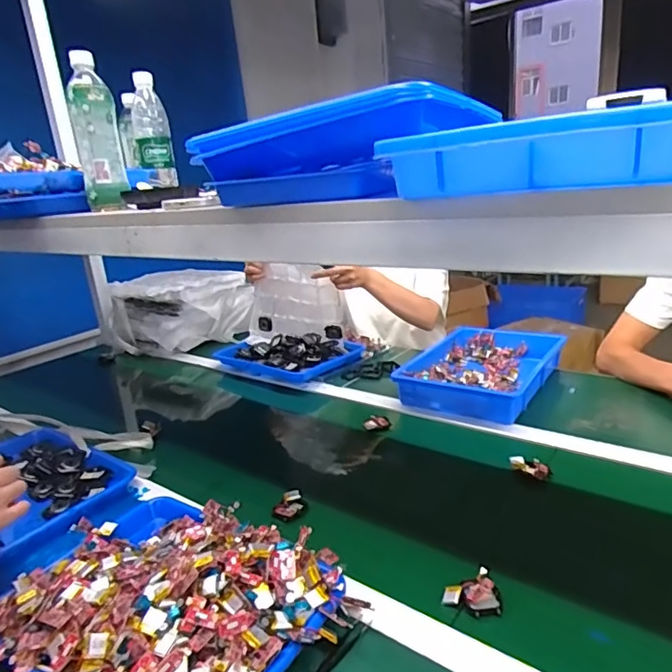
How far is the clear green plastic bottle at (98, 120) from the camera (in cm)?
76.6
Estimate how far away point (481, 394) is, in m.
1.038
